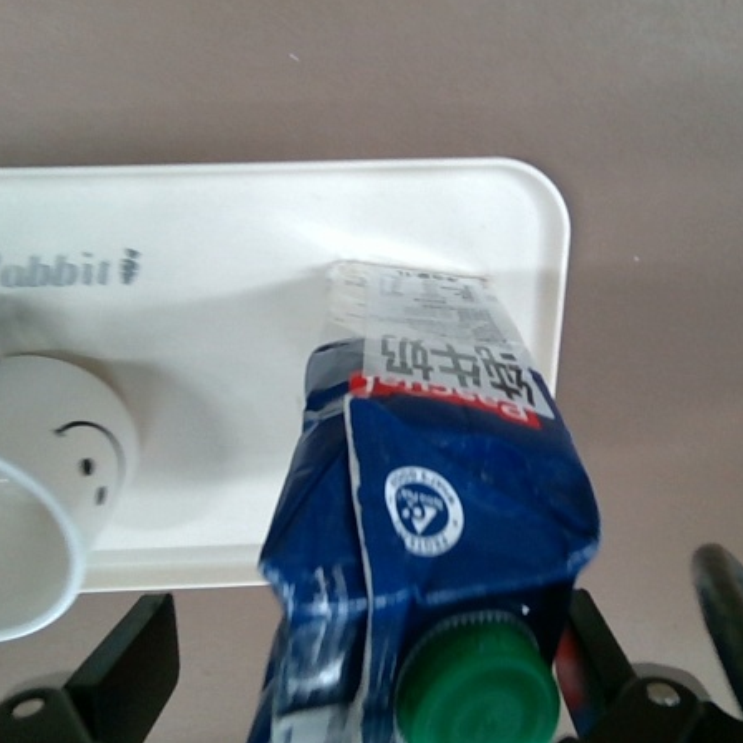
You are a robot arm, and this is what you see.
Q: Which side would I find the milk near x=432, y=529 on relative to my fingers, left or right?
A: Right
